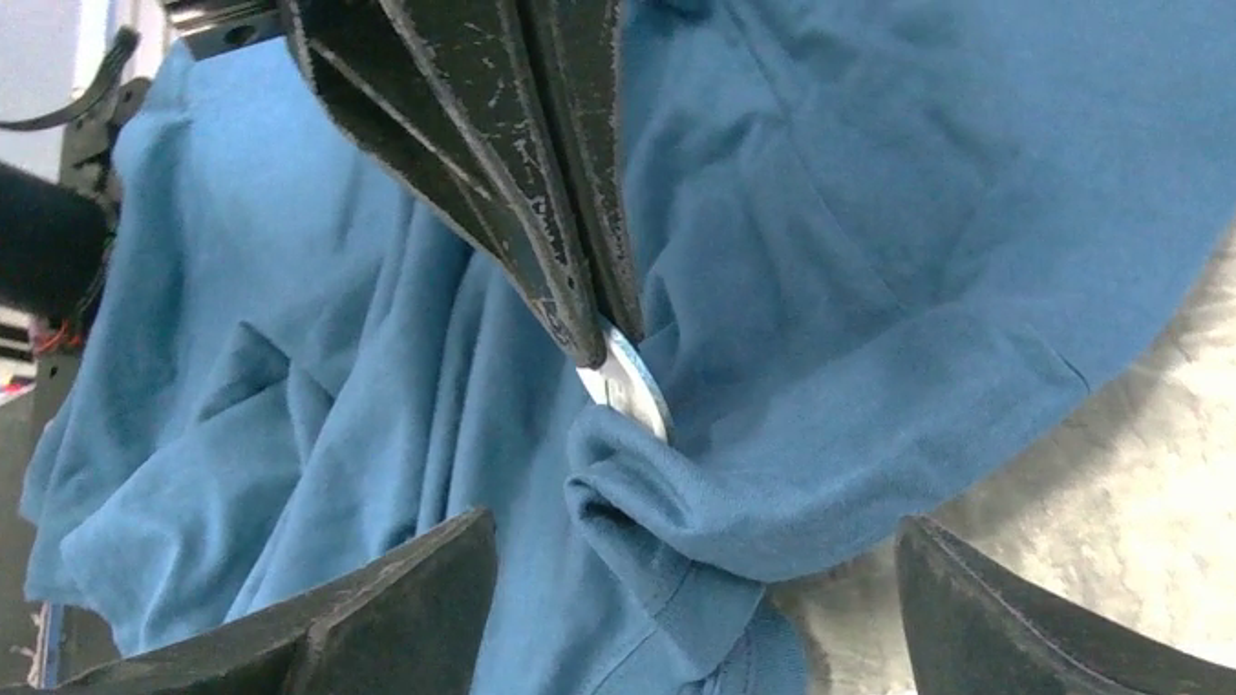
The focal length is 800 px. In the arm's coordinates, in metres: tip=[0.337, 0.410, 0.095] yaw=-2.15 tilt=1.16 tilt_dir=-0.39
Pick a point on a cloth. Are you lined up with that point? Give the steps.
Cloth: at (937, 178)
Where the gripper would land, going straight down: (729, 545)
Error right in the picture ≈ 0.041 m
Error up in the picture ≈ 0.109 m
Picture right, in the arm's axes = (cos(yaw), sin(yaw)) = (cos(-2.15), sin(-2.15)) = (-0.547, -0.837)
Picture up, in the arm's axes = (-sin(yaw), cos(yaw)) = (0.837, -0.547)
Move = error right × picture right + error up × picture up = 0.041 × (-0.547, -0.837) + 0.109 × (0.837, -0.547) = (0.069, -0.094) m
New position = tip + move = (0.337, 0.410) + (0.069, -0.094) = (0.406, 0.316) m
Distance to move = √(0.069² + (-0.094)²) = 0.117 m
Lined up (within 0.02 m)? 0.117 ≥ 0.02, so no
